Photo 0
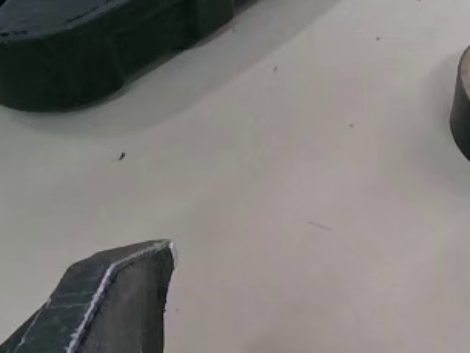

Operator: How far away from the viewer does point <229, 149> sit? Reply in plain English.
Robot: The depth is 17.5cm.
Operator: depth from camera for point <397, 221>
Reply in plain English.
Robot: I'd estimate 15.1cm.
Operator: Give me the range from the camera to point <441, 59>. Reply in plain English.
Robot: The camera is 19.5cm from point <441, 59>.
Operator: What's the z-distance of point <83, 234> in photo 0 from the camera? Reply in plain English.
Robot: Point <83, 234> in photo 0 sits about 15.6cm away.
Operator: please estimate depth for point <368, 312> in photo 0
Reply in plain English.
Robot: 13.3cm or so.
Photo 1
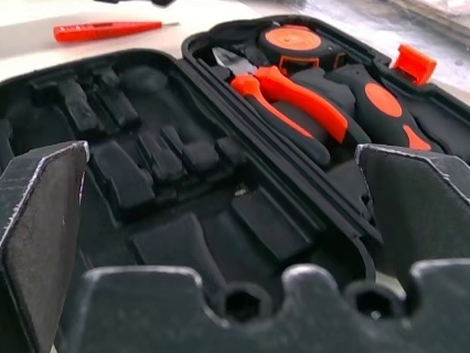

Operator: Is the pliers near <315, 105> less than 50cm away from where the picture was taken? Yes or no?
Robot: yes
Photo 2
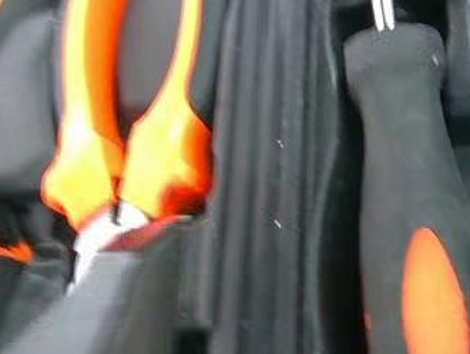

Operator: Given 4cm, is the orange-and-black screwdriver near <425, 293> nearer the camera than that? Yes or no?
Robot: no
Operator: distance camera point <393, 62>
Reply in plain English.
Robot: I'd estimate 11.7cm.
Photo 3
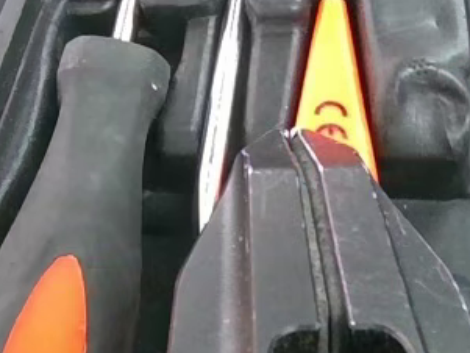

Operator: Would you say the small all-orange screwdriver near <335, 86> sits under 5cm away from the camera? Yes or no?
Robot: no
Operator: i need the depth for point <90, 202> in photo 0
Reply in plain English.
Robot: Depth: 16.4cm.
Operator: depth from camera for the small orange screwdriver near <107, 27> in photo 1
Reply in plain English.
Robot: It's 39.1cm away.
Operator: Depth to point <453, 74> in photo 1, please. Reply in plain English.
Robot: It's about 38.9cm away.
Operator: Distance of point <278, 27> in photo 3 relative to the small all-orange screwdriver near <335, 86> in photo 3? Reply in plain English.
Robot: Somewhere around 1.8cm.
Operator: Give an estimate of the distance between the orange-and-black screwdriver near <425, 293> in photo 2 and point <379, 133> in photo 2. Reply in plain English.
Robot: Around 3.4cm.
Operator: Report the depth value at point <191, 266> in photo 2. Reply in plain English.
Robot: 11.9cm.
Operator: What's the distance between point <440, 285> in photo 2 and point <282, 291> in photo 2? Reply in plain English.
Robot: Around 3.0cm, point to point.
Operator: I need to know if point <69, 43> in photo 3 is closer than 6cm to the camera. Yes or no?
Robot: no
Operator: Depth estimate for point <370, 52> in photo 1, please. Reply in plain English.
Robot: Around 35.0cm.
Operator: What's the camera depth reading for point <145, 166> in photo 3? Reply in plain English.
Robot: Depth: 11.4cm.
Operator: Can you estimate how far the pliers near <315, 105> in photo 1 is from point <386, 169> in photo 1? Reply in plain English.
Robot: The distance is about 21.0cm.
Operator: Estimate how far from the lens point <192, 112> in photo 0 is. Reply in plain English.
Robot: That's 18.6cm.
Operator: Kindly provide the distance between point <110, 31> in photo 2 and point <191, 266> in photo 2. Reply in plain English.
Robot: They're about 7.9cm apart.
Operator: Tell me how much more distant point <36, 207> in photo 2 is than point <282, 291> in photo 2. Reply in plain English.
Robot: 4.9cm.
